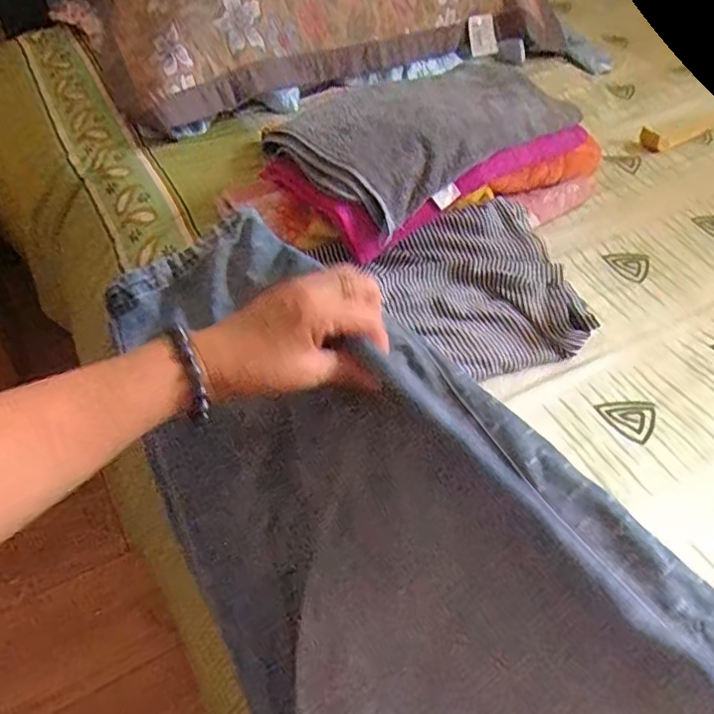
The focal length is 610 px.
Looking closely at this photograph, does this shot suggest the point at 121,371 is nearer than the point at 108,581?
Yes

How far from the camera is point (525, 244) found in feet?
1.96

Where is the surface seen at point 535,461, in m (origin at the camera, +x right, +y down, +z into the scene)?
(0.134, 0.079, 0.457)

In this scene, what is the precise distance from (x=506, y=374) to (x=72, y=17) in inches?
28.70

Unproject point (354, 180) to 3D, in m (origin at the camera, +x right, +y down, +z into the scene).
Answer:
(-0.002, -0.163, 0.561)

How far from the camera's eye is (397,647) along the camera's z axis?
36.5cm

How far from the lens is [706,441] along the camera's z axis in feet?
1.65

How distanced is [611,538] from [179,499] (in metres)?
0.32

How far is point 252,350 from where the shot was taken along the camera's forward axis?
365 millimetres

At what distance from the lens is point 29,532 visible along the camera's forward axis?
84.4 cm

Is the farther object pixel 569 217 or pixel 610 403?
pixel 569 217

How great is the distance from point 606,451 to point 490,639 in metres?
0.21

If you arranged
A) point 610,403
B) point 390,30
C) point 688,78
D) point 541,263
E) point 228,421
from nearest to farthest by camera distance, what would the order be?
point 228,421
point 610,403
point 541,263
point 390,30
point 688,78

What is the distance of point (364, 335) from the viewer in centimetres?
38.6

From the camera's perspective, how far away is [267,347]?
0.37m

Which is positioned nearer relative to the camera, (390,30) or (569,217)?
(569,217)

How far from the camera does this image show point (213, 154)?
753 millimetres

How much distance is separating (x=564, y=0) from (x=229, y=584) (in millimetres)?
1079

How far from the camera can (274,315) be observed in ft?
1.23

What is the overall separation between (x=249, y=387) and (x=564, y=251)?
0.42m

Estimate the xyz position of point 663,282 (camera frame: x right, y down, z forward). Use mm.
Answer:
(322, -78, 639)

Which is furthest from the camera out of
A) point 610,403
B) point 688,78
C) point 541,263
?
point 688,78

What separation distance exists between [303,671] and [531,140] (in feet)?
1.76
